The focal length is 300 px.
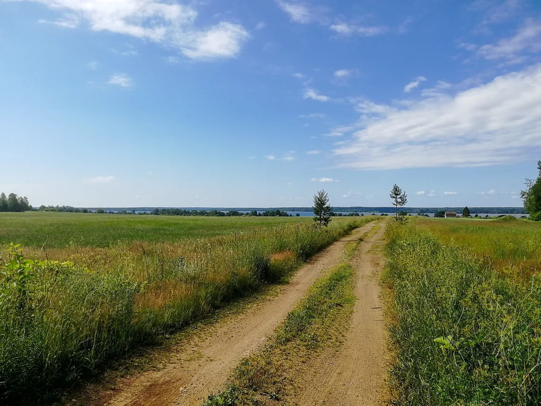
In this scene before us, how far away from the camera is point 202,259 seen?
9.68 meters

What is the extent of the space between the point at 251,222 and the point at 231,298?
185ft

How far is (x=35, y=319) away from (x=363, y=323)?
6140 mm

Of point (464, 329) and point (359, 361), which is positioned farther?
point (359, 361)

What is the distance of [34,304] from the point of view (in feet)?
15.7

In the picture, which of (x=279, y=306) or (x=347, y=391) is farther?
(x=279, y=306)

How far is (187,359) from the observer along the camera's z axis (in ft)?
16.5

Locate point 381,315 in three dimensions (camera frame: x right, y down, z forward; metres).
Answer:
(2.68, 2.72, 7.13)

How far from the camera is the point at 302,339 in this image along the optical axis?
5734 mm

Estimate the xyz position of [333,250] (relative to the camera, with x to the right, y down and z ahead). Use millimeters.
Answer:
(3863, 2950, 18281)

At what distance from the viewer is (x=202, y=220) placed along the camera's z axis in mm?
72562

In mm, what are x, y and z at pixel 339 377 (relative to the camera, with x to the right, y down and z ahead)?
(1058, 2659, 4512)

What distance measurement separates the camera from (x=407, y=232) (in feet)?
58.7

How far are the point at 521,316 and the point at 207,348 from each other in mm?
4696

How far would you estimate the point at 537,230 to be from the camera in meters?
20.6

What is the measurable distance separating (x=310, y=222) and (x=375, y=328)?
22596 mm

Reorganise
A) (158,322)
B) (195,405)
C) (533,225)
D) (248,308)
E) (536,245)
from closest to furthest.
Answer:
(195,405)
(158,322)
(248,308)
(536,245)
(533,225)

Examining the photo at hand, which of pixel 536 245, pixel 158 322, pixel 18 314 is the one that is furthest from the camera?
pixel 536 245

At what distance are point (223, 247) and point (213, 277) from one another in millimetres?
4143

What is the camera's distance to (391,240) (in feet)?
61.9

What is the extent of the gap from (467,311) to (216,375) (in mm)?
3594

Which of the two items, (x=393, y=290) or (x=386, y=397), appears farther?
(x=393, y=290)

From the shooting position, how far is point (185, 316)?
6586mm
